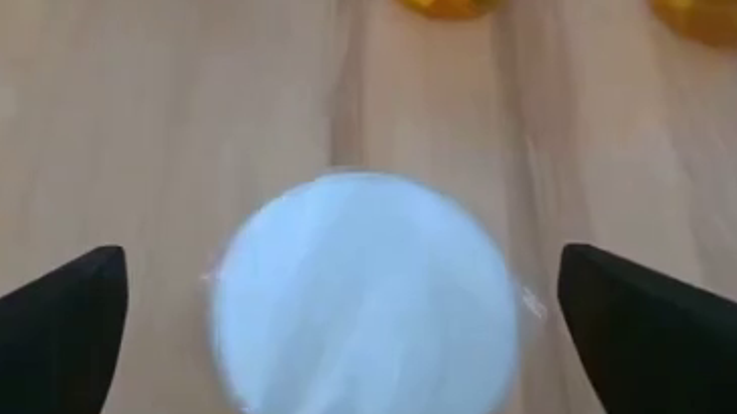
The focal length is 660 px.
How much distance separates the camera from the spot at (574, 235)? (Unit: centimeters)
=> 17.4 cm.
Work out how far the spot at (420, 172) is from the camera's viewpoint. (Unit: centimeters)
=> 17.9 cm.
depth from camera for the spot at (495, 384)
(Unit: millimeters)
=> 93 mm.
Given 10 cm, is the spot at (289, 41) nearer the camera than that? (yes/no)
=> No.
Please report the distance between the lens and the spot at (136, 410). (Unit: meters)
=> 0.148 m.
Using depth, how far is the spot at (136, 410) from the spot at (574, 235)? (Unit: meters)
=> 0.116 m.
